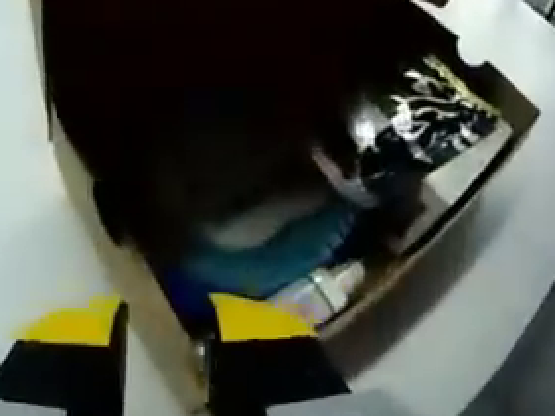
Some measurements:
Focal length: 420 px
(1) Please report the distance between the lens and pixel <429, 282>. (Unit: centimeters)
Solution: 27.3 cm from the camera.
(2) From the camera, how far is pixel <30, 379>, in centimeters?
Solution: Its depth is about 6.9 cm.
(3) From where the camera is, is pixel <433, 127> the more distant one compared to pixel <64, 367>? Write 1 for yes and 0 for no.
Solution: 1
